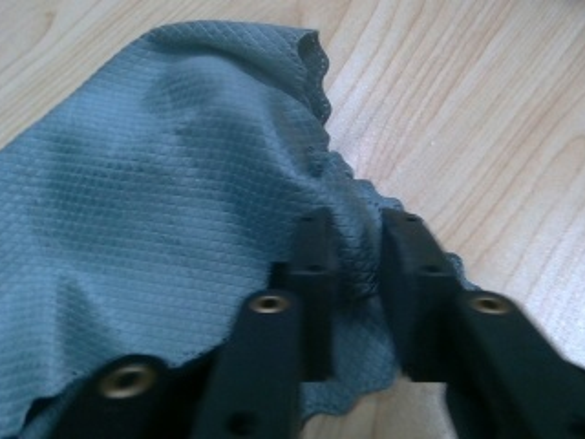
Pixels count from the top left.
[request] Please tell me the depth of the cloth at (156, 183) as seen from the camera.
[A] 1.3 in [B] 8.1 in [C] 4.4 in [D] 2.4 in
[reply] [C] 4.4 in
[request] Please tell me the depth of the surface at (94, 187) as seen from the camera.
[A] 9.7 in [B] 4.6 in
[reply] [B] 4.6 in
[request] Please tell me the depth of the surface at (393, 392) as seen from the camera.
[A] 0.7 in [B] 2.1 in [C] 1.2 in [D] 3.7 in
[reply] [D] 3.7 in
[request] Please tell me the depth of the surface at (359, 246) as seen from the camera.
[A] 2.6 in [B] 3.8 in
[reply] [B] 3.8 in
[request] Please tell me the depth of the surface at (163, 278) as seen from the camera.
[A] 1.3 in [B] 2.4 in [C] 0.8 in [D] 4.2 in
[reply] [D] 4.2 in
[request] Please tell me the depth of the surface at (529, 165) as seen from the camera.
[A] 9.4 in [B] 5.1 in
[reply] [B] 5.1 in
